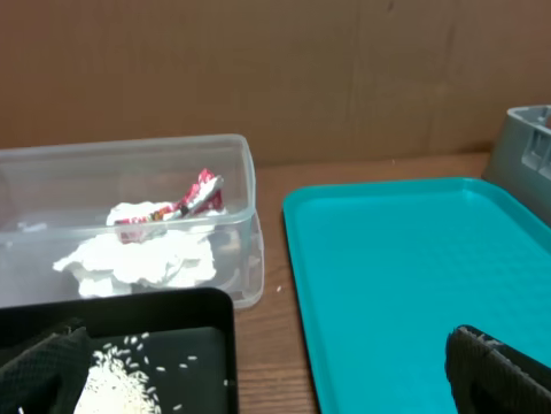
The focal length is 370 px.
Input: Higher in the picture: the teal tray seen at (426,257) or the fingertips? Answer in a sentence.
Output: In the picture, the teal tray seen at (426,257) appears higher than the fingertips.
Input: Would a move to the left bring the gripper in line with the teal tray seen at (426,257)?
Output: No.
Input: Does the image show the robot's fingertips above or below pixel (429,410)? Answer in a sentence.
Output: The robot's fingertips appear above pixel (429,410) in the image.
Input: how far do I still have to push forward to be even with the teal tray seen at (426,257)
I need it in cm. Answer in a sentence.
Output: Along the tool axis, the teal tray seen at (426,257) sits beyond the tool tip by 27.8 cm.
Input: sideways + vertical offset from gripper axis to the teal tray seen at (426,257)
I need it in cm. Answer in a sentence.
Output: To center the teal tray seen at (426,257) on the tool axis, the gripper moves 17.4 cm right and 15.8 cm down.
